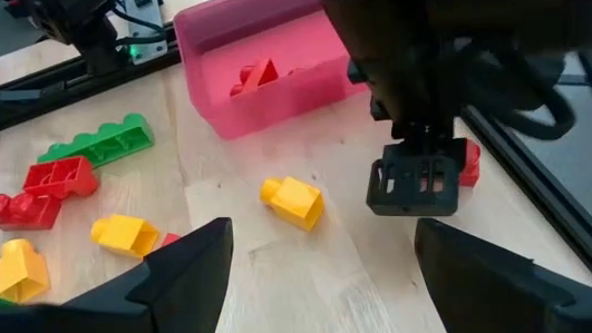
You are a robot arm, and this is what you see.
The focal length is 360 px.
What's the distance from my viewpoint to point 518,233?
(1) 0.121 m (2) 0.192 m (3) 0.306 m (4) 0.076 m
(3)
Is point 50,159 more remote from the camera than point 483,295?
(1) Yes (2) No
(1)
What's the z-distance of point 267,246 from the camera?
(1) 0.339 m (2) 0.542 m
(1)
Camera-to-point 75,227 range?
(1) 0.273 m (2) 0.387 m (3) 0.193 m
(2)
Measure how far point 518,233 and point 255,241 are from each other.
(1) 0.071 m (2) 0.233 m (3) 0.039 m (4) 0.129 m
(2)
